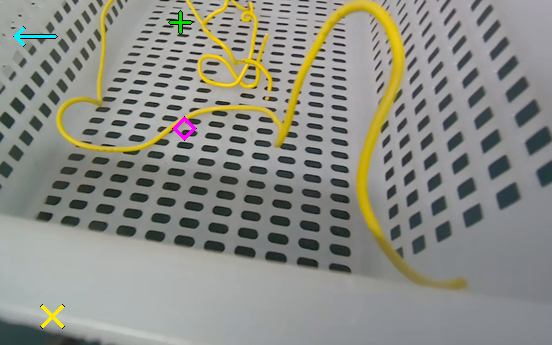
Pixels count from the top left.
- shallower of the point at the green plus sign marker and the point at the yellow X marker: The point at the yellow X marker.
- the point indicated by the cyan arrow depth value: 16.0 centimeters.
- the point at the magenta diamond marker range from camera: 20.4 centimeters.
